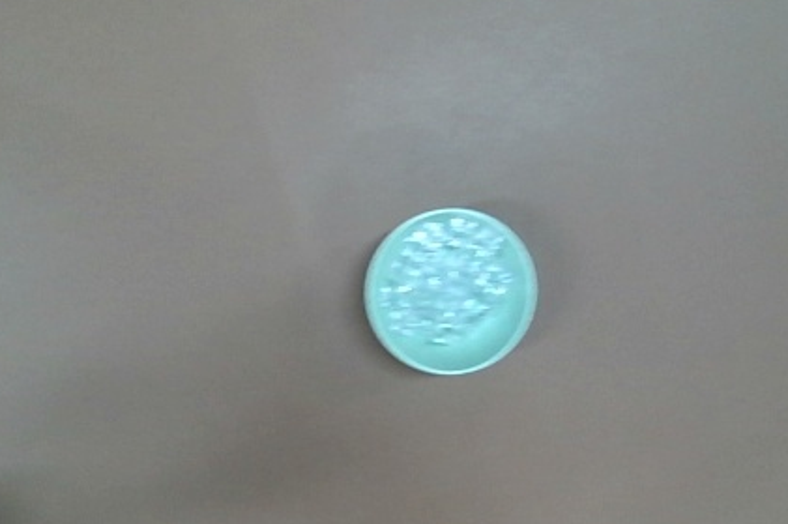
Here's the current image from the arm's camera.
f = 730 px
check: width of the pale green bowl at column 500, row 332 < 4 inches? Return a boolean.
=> False
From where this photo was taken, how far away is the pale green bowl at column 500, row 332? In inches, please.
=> 23.9
